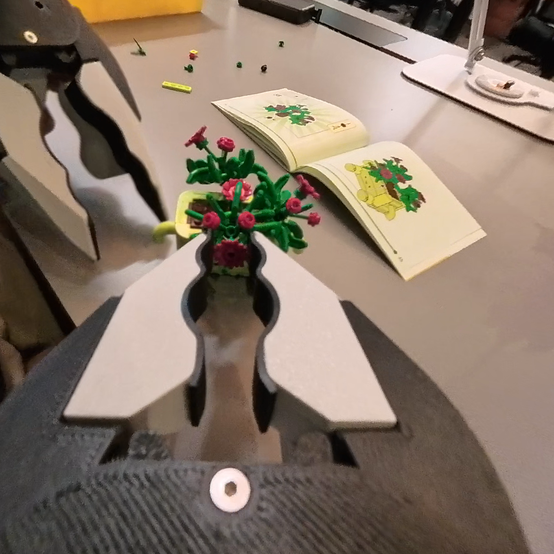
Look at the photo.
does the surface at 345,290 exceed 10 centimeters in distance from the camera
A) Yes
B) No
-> A) Yes
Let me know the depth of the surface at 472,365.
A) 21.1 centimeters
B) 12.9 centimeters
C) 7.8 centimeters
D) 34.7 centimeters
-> A) 21.1 centimeters
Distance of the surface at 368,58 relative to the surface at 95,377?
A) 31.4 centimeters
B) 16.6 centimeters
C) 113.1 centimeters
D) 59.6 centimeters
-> D) 59.6 centimeters
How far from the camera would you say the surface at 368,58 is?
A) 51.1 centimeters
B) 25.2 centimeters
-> A) 51.1 centimeters
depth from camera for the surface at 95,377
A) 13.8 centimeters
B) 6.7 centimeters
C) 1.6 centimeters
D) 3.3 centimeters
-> B) 6.7 centimeters
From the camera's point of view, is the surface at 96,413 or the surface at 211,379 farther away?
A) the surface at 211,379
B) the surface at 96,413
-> A) the surface at 211,379
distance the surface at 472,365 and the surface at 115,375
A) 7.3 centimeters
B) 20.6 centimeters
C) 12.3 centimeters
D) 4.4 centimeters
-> B) 20.6 centimeters
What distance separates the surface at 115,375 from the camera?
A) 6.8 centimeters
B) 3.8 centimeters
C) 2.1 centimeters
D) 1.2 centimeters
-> A) 6.8 centimeters
